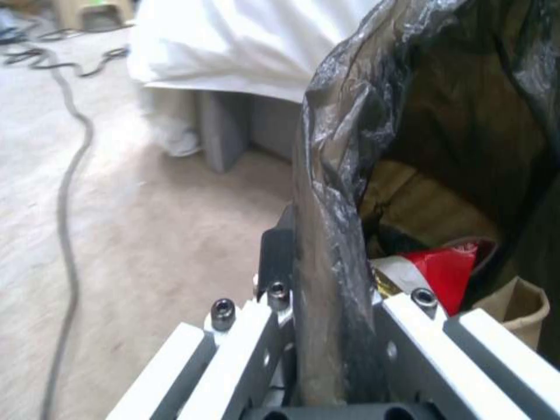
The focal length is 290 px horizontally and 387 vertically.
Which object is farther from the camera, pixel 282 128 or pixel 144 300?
pixel 282 128

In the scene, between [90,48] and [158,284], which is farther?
[90,48]

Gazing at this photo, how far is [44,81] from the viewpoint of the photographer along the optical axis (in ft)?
3.44

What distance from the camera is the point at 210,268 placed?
551 mm

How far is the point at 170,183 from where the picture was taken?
708mm

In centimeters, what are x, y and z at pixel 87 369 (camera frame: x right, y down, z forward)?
(-29.1, 17.8, 42.7)

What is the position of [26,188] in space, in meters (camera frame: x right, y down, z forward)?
(-0.611, -0.044, 0.679)

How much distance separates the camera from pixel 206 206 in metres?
0.66

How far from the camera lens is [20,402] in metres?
0.40

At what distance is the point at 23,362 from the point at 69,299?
9.0 centimetres

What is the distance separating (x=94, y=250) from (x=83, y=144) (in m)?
0.36

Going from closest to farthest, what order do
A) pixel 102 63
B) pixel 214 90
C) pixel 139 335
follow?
1. pixel 139 335
2. pixel 214 90
3. pixel 102 63

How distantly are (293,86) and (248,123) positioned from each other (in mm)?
303

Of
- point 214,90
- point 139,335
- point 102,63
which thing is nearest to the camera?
point 139,335

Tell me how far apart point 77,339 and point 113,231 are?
0.20 meters

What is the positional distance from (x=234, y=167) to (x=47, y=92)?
2.555 feet

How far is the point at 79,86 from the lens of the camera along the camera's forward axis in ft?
3.40

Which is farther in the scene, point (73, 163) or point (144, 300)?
point (73, 163)

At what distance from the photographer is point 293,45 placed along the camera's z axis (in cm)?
43.8

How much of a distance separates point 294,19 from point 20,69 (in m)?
1.26

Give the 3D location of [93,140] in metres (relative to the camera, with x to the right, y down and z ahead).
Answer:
(-0.543, -0.158, 0.820)

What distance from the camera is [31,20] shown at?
1.46 meters

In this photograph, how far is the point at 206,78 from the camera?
1.826 ft
